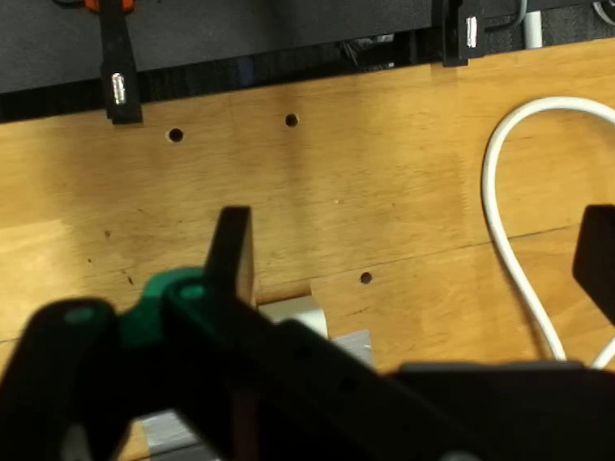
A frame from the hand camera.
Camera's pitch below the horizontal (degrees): 74°
